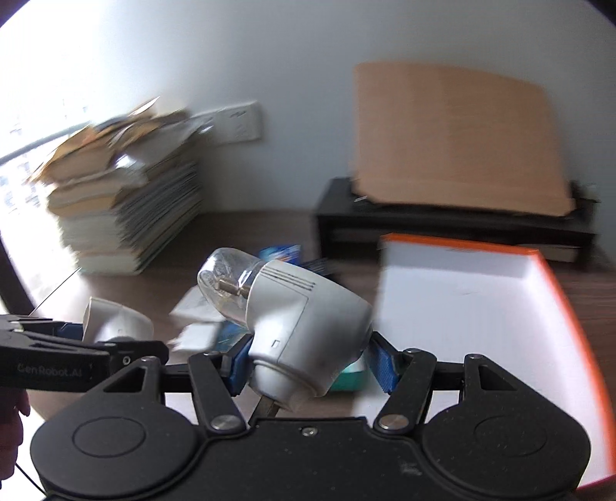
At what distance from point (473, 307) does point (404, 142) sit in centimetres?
26.1

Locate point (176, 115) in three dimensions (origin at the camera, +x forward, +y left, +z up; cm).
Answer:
(51.0, 28.9, 33.4)

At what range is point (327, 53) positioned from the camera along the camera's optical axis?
1.436ft

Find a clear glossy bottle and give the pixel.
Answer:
[227,285]

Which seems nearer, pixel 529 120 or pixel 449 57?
pixel 529 120

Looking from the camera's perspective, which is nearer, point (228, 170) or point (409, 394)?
point (409, 394)

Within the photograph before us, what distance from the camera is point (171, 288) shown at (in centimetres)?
40.7

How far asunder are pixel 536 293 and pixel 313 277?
0.34 meters

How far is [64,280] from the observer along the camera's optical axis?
1.535 ft

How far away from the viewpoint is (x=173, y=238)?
565 millimetres

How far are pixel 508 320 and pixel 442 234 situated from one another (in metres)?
0.15

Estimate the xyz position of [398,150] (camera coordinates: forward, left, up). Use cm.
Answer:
(39.6, -13.4, 18.2)

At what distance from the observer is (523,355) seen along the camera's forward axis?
9.08 inches

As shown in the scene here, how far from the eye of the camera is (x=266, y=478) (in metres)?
0.04

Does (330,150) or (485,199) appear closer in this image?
(485,199)

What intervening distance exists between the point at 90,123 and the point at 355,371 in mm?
960

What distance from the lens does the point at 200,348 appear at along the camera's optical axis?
0.26 m

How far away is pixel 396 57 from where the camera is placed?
41.3cm
